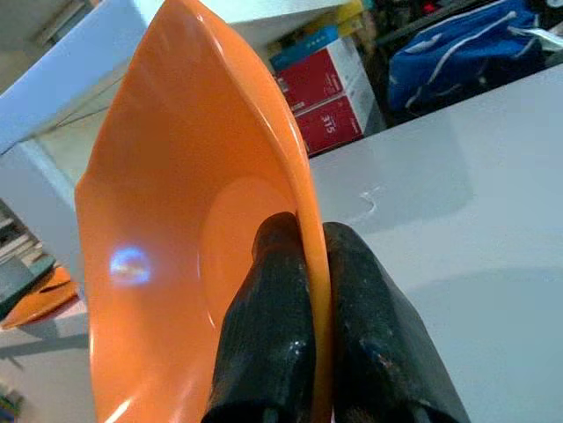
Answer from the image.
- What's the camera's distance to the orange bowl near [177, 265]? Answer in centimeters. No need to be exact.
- 20 cm.
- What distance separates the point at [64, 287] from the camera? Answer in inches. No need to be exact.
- 22 in.
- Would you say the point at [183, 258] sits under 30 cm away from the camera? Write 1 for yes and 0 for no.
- 1
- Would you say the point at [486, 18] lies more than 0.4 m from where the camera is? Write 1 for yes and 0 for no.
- 1
